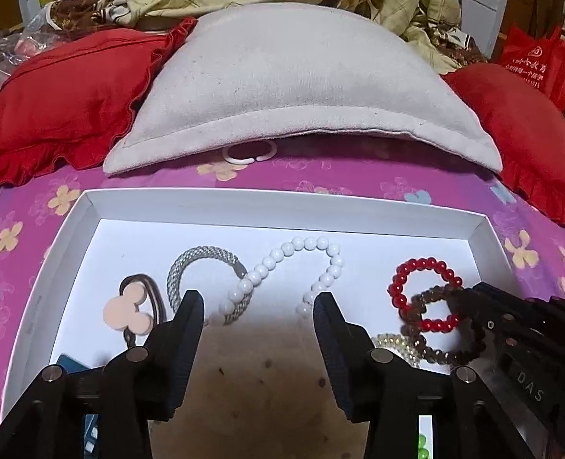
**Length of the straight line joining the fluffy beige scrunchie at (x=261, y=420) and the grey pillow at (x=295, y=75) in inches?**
10.0

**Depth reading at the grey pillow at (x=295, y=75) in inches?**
9.3

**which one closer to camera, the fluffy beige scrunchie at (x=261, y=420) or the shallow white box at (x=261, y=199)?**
fluffy beige scrunchie

